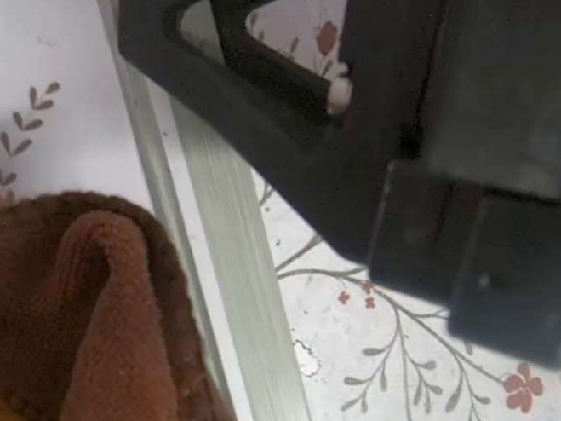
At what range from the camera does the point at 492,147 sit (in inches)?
3.08

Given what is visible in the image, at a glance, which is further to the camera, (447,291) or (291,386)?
(291,386)

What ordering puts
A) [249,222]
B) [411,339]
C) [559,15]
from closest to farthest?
[559,15] < [249,222] < [411,339]

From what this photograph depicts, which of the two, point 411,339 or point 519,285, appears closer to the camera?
point 519,285

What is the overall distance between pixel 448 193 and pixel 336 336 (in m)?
0.11

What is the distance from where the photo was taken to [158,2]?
12.7cm

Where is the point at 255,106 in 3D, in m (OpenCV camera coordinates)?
(-0.006, -0.018, 0.116)

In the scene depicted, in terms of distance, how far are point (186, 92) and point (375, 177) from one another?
0.05 metres

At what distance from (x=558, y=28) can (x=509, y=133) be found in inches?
0.42

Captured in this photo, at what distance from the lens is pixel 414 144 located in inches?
3.65

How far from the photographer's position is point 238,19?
0.15m

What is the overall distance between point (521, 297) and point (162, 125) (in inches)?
3.87

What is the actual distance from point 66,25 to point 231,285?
3.04 inches

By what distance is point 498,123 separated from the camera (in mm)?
77

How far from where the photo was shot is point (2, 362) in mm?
114

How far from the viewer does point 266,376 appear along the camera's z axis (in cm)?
16.8

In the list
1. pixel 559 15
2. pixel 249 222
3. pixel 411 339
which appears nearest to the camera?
pixel 559 15

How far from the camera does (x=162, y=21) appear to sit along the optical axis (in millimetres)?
127

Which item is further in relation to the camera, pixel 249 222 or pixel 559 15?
pixel 249 222

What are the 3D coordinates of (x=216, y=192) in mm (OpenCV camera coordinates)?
(-19, -4, 159)

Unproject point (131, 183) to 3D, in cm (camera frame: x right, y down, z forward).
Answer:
(-4.0, -0.7, 15.2)

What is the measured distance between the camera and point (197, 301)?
0.520 feet
